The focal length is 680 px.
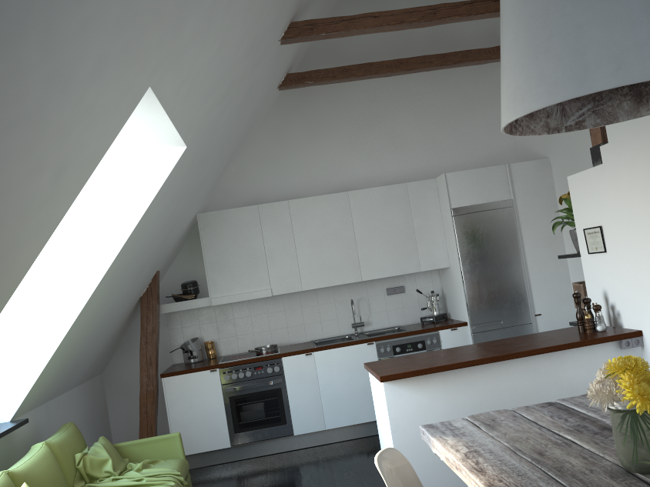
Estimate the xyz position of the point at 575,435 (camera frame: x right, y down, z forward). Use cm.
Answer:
(99, 76, 268)

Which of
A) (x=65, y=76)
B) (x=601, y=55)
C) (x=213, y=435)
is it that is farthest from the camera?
(x=213, y=435)

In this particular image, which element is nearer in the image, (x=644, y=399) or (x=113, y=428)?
(x=644, y=399)

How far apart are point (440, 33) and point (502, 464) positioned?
589cm

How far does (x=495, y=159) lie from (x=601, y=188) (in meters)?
2.99

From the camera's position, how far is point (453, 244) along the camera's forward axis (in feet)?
21.5

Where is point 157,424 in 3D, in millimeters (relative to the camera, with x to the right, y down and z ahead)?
(-1706, 1844, 6958)

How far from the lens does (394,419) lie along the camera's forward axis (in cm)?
413

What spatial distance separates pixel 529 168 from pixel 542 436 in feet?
14.2

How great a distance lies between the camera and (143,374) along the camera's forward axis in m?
6.38

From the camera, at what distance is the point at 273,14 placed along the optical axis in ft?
15.8

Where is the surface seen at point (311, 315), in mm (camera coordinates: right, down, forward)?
(-141, 750, 7143)

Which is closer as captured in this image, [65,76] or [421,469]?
[65,76]

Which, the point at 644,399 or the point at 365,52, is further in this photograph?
the point at 365,52

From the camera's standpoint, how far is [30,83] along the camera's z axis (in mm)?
2186

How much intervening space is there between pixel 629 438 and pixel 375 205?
15.7 ft

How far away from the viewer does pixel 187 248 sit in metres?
7.09

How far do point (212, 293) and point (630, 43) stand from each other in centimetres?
522

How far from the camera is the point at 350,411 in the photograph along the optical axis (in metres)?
6.37

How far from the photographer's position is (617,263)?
4415 mm

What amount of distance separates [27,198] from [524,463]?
2.12 metres

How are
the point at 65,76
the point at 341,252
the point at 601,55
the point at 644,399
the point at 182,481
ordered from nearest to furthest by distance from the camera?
the point at 601,55
the point at 644,399
the point at 65,76
the point at 182,481
the point at 341,252

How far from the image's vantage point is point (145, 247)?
5312mm
